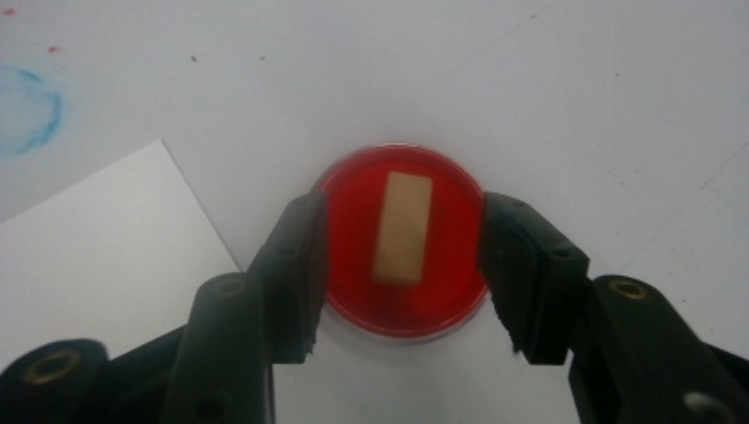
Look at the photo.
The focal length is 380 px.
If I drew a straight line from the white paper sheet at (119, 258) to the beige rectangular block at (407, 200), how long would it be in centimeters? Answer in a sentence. The actual distance between the white paper sheet at (119, 258) and the beige rectangular block at (407, 200) is close to 11.5 centimeters.
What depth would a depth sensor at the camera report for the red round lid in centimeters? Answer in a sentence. The red round lid lies at roughly 14.6 centimeters from the camera.
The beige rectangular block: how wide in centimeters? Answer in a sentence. The real width of the beige rectangular block is roughly 1.5 centimeters.
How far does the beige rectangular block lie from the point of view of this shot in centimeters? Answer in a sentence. Looking through the camera, the beige rectangular block is about 12.7 centimeters away.
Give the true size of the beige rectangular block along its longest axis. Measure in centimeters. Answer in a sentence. From one end to the other, the beige rectangular block is roughly 3.6 centimeters.
